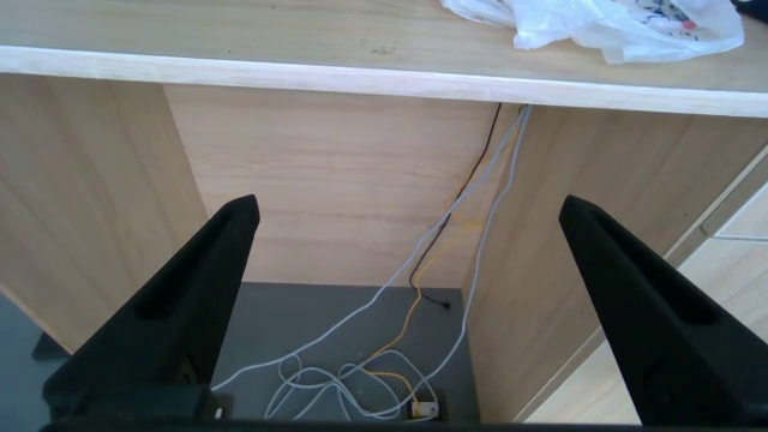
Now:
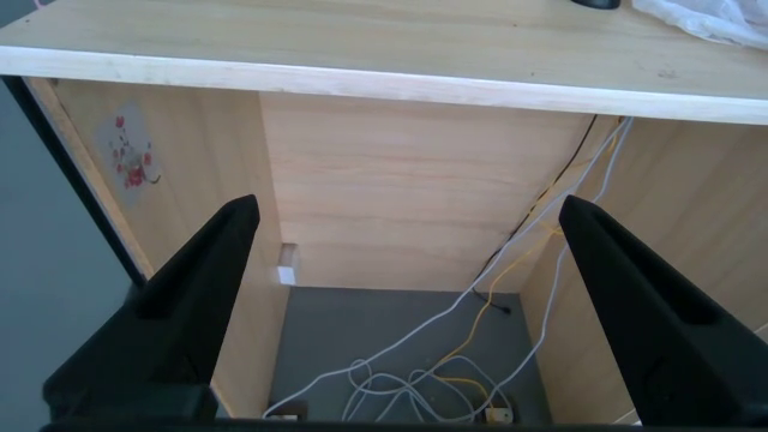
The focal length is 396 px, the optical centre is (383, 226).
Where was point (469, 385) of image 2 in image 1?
[396, 379]
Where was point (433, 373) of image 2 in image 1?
[363, 367]
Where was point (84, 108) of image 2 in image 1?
out of view
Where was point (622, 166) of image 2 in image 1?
[525, 157]
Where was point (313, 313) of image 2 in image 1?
[250, 307]
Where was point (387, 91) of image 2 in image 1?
[64, 68]
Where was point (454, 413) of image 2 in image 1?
[379, 407]
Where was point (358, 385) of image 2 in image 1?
[286, 379]
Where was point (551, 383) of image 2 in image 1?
[479, 378]
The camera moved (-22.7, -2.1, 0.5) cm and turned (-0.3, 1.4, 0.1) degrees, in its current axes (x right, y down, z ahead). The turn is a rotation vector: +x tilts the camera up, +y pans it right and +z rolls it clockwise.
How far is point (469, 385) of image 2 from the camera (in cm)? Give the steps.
Match in image 1: (396, 379)
Lens distortion: small
With the camera's turn undone = (396, 379) rotated by (0.3, -1.4, -0.1) degrees = (387, 377)
Disparity in x = 387 − 469 = -82 px
Pixels from centre = 387 − 383 = 4 px
Depth = (focal length × move right − pixels from centre × move ahead) / disparity = (396 × (-22.7) − 4 × 0.5) / (-82) = (-8989.2 − 2) / (-82) = -8991.2 / (-82) = 109.6 cm
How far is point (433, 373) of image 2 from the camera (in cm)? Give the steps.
Match in image 1: (363, 367)
Lens distortion: small
With the camera's turn undone = (363, 367) rotated by (0.3, -1.4, -0.1) degrees = (354, 365)
Disparity in x = 354 − 433 = -79 px
Pixels from centre = 354 − 383 = -29 px
Depth = (focal length × move right − pixels from centre × move ahead) / disparity = (396 × (-22.7) − (-29) × 0.5) / (-79) = (-8989.2 − (-14.5)) / (-79) = -8974.7 / (-79) = 113.6 cm
